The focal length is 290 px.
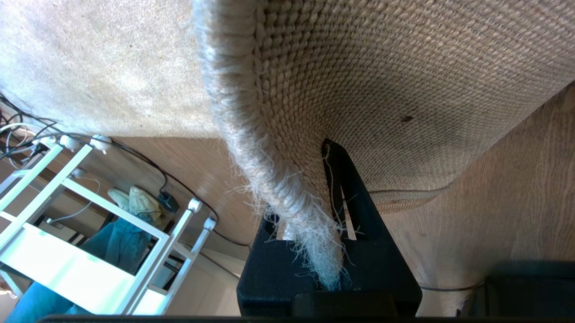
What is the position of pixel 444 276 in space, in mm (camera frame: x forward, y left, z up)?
(713, -386, -270)

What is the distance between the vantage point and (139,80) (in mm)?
510

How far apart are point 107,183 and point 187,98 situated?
1142mm

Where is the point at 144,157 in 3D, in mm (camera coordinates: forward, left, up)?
(877, 428, 25)

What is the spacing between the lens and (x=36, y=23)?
490mm

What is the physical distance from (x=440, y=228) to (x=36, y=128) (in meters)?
1.260

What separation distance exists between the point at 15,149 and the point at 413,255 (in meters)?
1.318

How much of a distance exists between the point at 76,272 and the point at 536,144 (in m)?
1.300

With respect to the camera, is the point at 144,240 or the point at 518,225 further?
the point at 144,240

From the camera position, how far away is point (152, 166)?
92.0 centimetres

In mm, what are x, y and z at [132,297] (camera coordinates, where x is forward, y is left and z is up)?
(839, 446, -378)

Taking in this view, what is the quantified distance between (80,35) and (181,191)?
628 millimetres

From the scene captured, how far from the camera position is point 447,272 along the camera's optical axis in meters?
0.693

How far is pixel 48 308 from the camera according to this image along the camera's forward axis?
41.51 inches

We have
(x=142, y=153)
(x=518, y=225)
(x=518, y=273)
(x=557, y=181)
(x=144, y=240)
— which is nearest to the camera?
(x=557, y=181)

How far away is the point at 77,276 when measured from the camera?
101.8 cm

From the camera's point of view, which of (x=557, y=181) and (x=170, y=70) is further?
(x=170, y=70)

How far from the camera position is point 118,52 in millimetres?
468

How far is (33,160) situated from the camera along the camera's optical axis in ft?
3.681

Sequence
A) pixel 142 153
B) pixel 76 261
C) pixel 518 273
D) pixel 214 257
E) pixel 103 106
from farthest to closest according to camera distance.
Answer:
1. pixel 214 257
2. pixel 76 261
3. pixel 142 153
4. pixel 103 106
5. pixel 518 273

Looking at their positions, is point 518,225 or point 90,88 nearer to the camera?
point 518,225

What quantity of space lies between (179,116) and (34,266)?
3.396 ft

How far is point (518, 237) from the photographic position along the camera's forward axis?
467 mm
